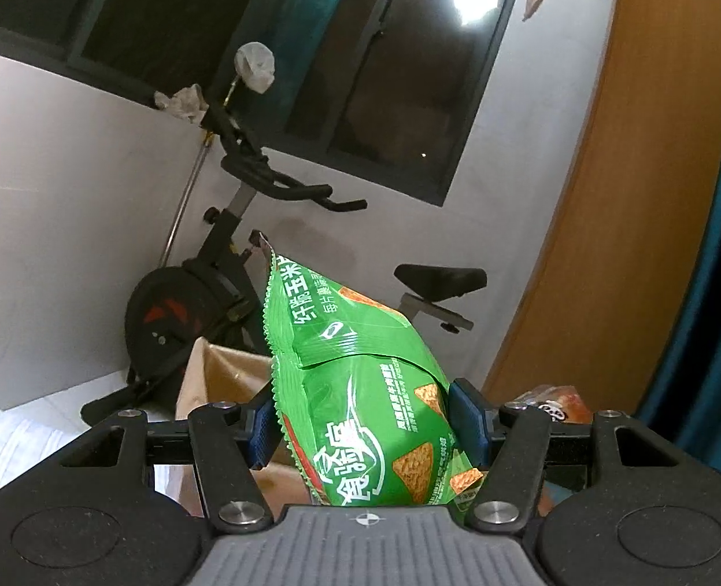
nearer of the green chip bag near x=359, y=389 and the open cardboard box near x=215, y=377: The green chip bag
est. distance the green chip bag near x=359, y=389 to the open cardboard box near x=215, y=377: 312 mm
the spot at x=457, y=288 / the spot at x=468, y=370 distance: 413 mm
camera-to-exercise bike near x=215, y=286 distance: 1194 mm
